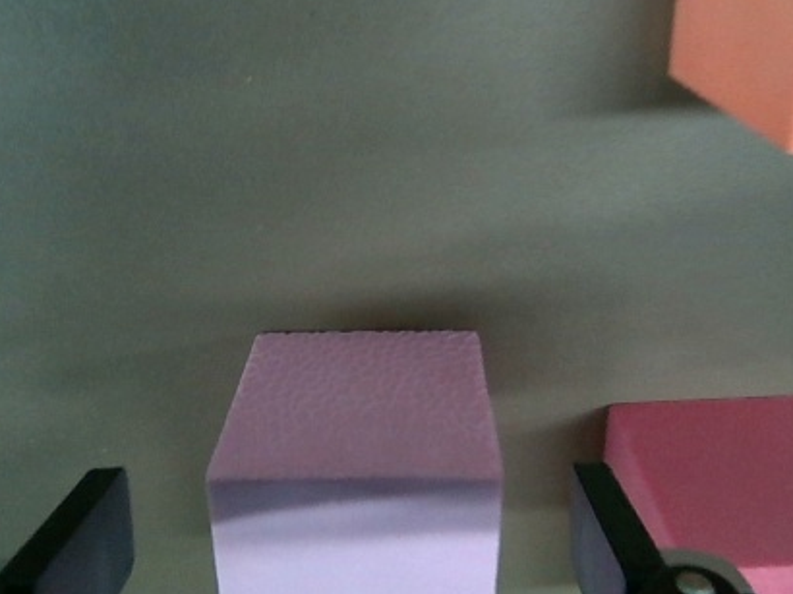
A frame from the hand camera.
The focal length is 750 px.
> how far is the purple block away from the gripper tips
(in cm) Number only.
2.3
